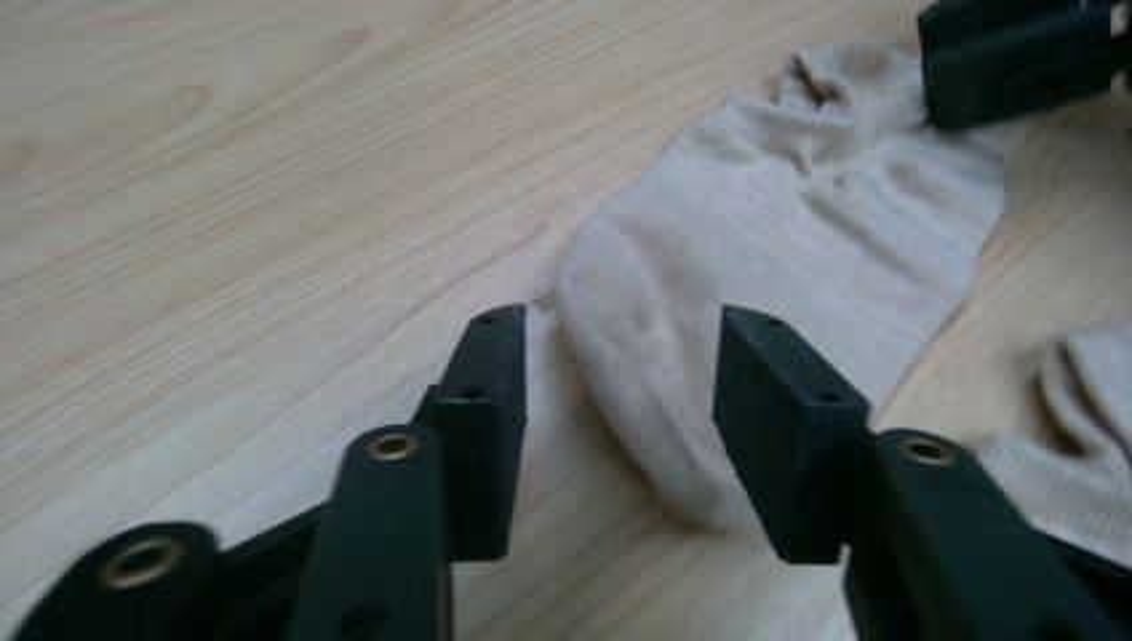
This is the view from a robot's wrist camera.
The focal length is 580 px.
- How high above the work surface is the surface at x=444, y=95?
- 0.0 cm
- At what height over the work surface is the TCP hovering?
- 1.7 cm
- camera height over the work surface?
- 11.6 cm
